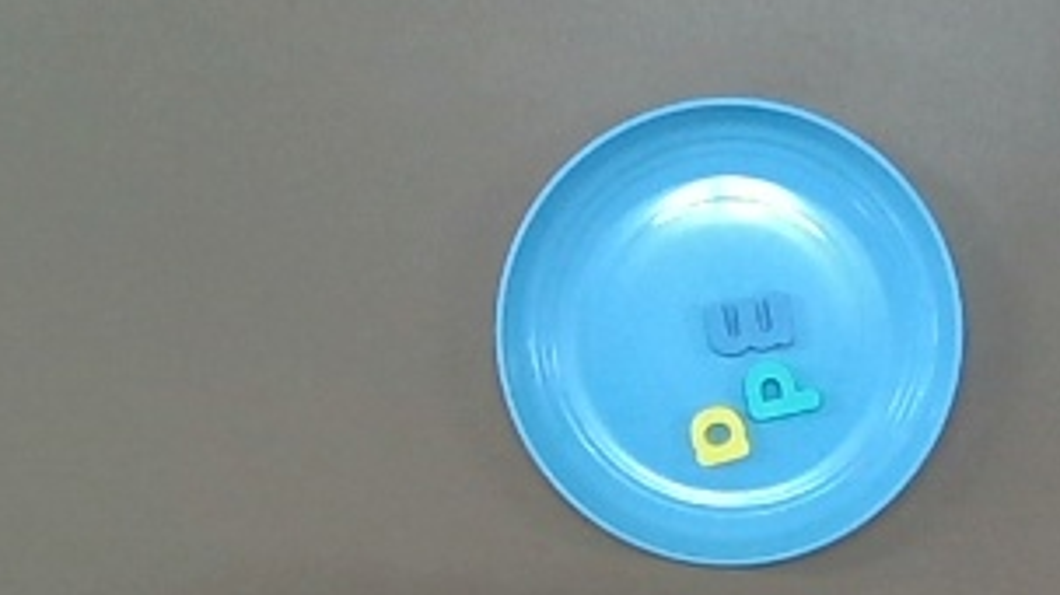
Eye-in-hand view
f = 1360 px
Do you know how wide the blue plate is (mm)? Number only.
196
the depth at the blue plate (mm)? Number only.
593
